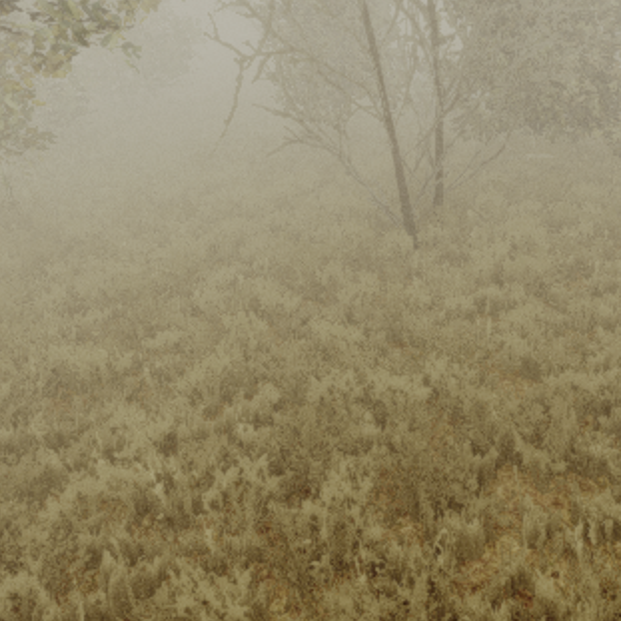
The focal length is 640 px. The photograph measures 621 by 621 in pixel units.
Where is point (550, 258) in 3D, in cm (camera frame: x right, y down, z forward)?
(314, -72, 829)

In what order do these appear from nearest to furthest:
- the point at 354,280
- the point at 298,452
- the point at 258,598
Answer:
1. the point at 258,598
2. the point at 298,452
3. the point at 354,280

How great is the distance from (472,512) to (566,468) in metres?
0.83

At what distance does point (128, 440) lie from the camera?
19.4 feet

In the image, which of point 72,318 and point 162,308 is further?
point 72,318

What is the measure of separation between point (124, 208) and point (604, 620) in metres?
9.73

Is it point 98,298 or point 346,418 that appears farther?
point 98,298

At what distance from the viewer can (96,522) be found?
5186 millimetres

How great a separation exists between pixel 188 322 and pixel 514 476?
13.0 feet

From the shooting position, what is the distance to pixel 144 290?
326 inches

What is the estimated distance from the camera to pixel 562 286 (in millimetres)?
7913

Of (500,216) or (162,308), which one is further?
(500,216)

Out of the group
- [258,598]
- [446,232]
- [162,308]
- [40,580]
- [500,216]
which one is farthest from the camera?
[500,216]

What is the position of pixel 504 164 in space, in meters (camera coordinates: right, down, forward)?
(4.04, -3.07, 12.83)

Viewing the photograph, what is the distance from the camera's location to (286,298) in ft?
25.1

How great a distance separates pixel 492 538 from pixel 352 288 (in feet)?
11.2

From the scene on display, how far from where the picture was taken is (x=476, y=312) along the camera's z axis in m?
7.61

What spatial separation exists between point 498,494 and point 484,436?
491mm

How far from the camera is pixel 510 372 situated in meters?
6.71

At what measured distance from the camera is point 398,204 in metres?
11.8

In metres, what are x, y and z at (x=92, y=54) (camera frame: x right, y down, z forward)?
(-8.30, -9.76, 23.16)

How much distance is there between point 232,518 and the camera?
5.40 metres

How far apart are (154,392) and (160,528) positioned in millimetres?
1693
